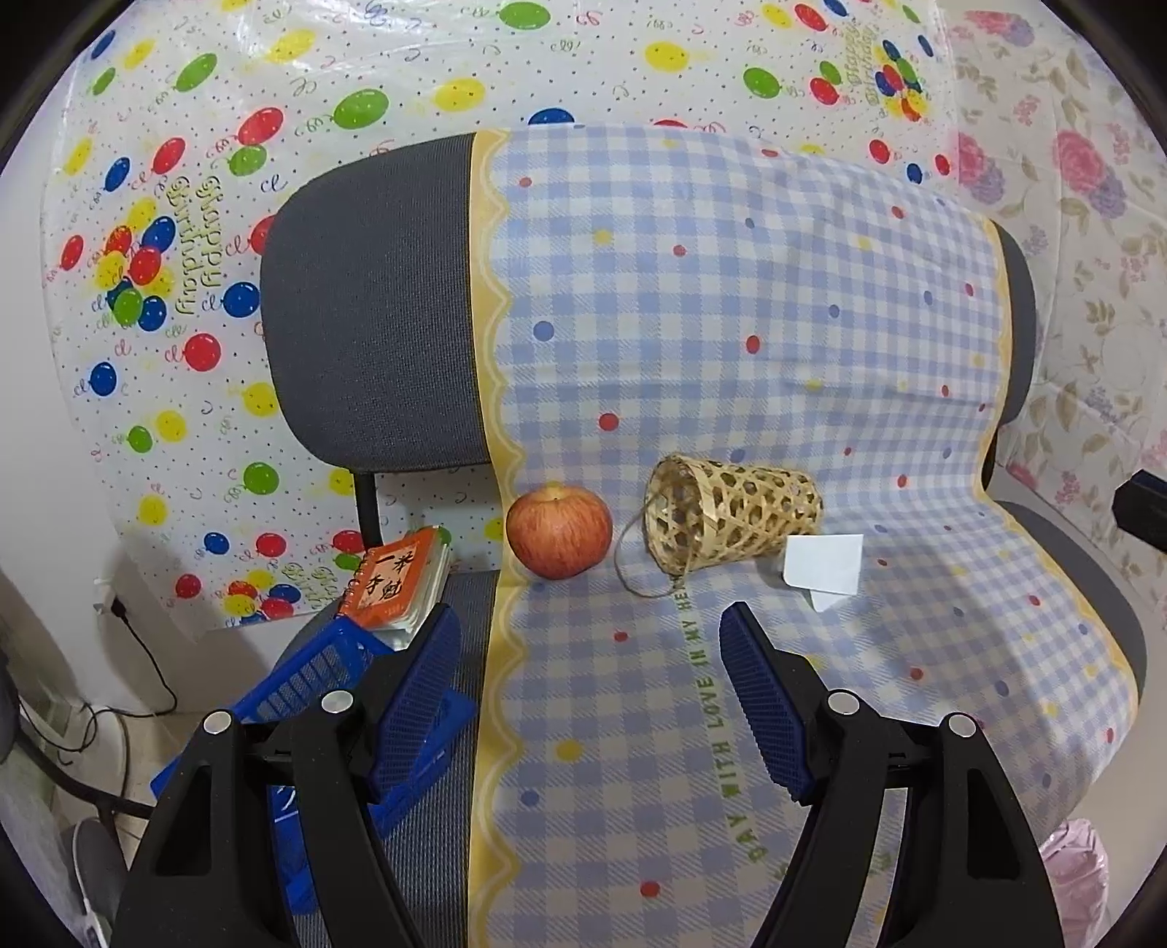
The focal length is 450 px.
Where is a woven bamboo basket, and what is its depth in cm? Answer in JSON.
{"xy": [707, 511], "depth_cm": 28.7}
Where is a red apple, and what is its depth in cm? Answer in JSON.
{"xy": [556, 528], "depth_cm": 32.4}
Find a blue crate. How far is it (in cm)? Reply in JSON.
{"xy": [342, 650], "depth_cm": 22.5}
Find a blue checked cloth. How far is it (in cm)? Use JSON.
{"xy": [715, 297], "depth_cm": 29.6}
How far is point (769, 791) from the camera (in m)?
0.18
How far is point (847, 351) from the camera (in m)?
0.33
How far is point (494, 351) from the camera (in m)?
0.31
